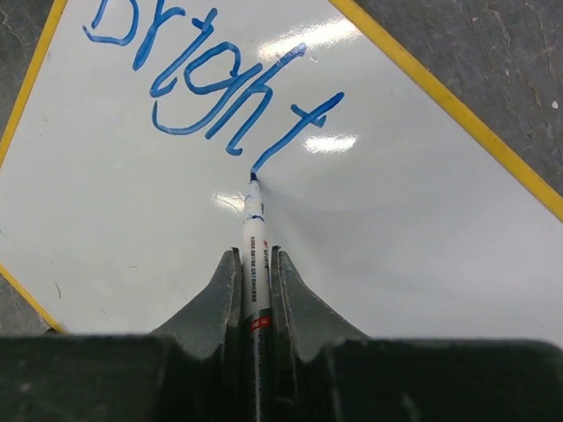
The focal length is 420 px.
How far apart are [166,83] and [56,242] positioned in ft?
0.442

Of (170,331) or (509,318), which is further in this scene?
(509,318)

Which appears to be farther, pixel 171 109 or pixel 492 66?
pixel 492 66

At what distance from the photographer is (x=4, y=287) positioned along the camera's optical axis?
0.307 m

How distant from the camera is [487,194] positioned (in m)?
0.163

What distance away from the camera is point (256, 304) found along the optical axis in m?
0.097

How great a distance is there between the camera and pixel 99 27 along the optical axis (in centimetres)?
19.5

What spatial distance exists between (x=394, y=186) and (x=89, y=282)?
0.640ft

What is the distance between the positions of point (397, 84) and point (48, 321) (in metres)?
0.272

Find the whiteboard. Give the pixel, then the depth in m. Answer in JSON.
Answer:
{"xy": [456, 308], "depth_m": 0.182}

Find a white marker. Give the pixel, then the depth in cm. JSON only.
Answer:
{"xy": [254, 225], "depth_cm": 15.5}

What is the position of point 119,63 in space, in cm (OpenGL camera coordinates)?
(-7.9, 7.1, -19.8)

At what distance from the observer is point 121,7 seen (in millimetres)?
188

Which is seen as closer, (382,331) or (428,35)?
(382,331)

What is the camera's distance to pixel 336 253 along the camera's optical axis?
193 millimetres

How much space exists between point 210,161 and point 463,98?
0.288 metres

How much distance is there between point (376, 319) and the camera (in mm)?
197

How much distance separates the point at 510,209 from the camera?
0.530 feet

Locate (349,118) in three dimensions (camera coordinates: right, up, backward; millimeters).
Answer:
(27, 37, -170)
